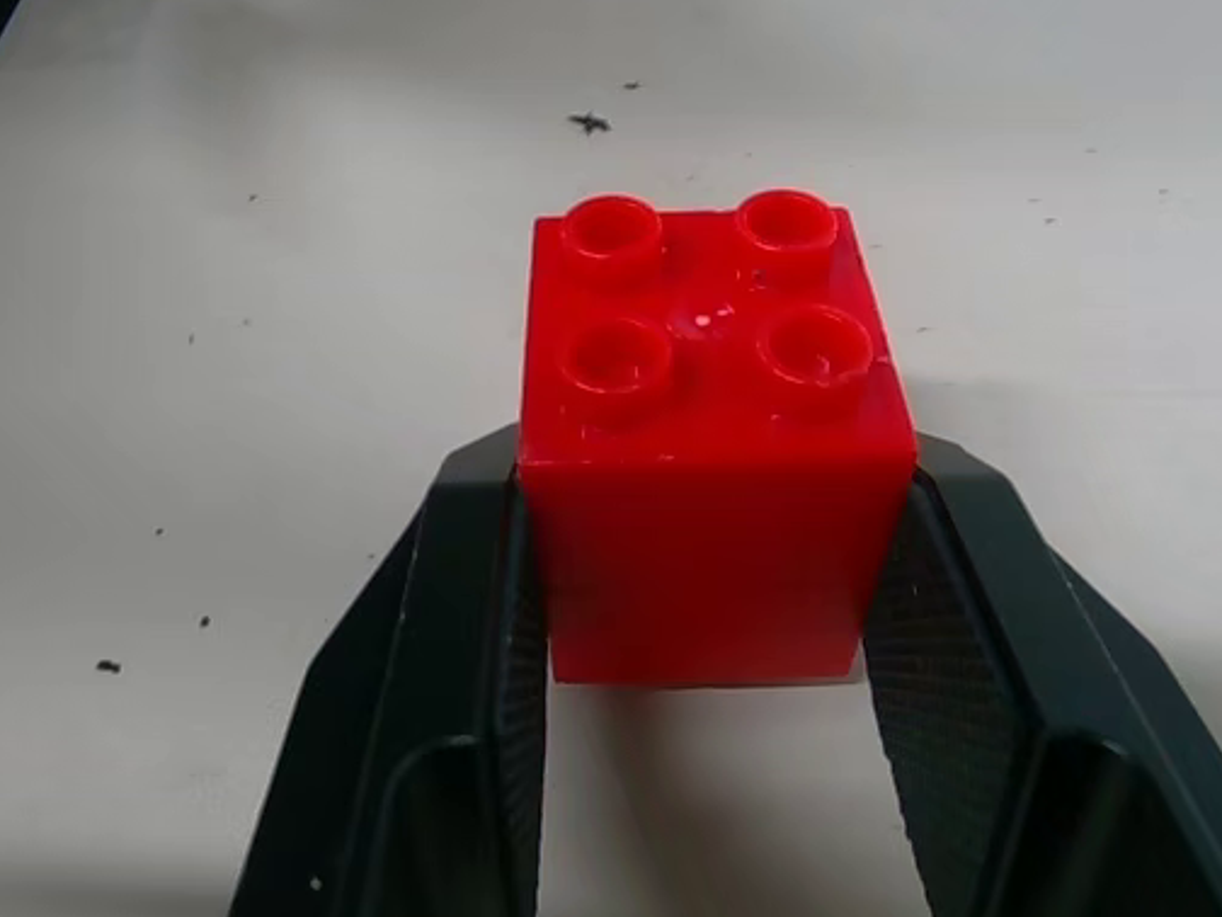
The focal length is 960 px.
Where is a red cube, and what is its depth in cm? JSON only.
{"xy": [721, 445], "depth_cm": 7.4}
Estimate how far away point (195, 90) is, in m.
0.167
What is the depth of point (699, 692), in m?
0.096
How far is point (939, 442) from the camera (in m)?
0.082
